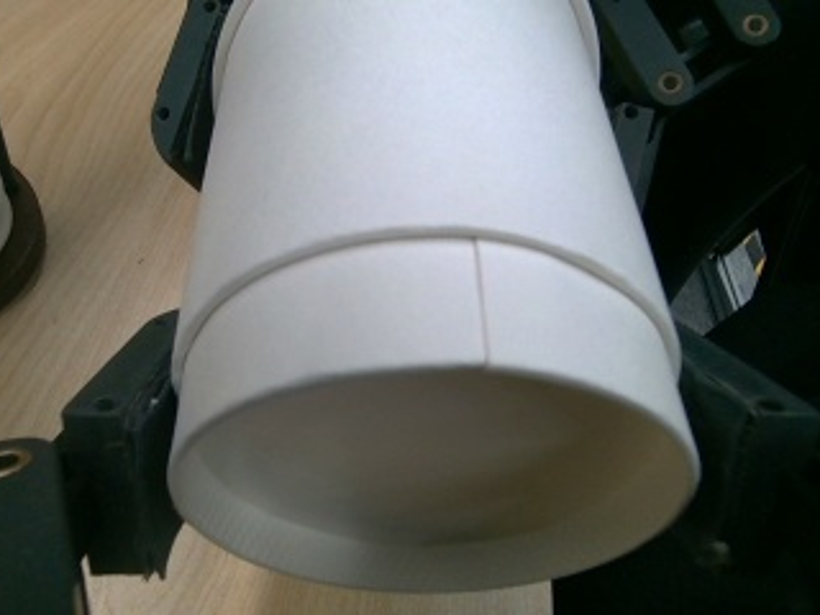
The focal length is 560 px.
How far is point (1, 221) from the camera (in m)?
0.201
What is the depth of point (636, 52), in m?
0.115
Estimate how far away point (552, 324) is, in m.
0.054
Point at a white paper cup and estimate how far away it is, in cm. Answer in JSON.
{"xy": [498, 467], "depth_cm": 7.5}
